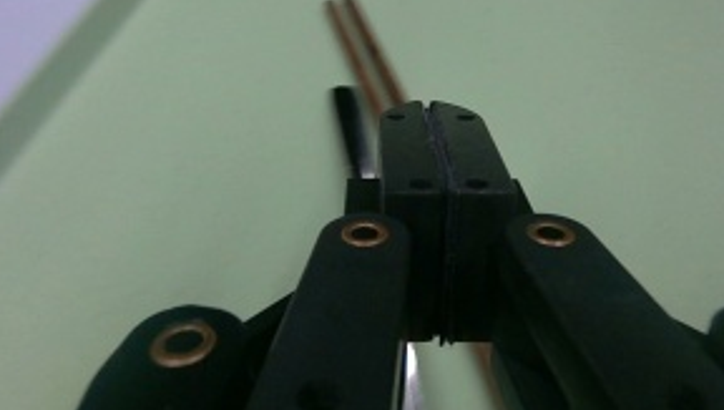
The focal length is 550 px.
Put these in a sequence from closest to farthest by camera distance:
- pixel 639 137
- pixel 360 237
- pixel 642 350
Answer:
pixel 642 350
pixel 360 237
pixel 639 137

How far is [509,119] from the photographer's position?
189 mm

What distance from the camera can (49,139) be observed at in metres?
0.196

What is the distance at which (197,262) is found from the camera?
17.3 centimetres

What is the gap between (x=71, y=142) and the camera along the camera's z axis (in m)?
0.195

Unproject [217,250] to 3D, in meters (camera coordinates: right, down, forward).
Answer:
(-0.045, 0.014, 0.174)

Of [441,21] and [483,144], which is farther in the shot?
[441,21]

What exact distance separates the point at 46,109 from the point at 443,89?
142mm

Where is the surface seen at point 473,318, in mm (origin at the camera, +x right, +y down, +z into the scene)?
(18, 18, 89)

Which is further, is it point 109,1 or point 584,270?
point 109,1

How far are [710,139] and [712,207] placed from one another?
0.089ft

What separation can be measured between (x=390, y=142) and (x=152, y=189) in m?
0.114

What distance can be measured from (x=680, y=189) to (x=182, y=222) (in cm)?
16.2

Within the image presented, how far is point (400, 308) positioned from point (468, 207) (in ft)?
0.080

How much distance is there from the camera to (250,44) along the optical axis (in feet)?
0.693

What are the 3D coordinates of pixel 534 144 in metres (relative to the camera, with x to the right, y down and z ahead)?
(0.059, -0.021, 0.184)

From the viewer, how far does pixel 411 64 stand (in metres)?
0.203

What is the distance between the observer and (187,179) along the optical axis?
7.31 inches

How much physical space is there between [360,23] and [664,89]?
4.61 inches

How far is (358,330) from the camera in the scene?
61 millimetres

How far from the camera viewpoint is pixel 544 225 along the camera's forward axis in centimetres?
7.8

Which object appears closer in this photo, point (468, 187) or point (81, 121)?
point (468, 187)

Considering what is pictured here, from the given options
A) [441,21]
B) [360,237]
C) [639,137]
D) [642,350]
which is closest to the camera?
[642,350]
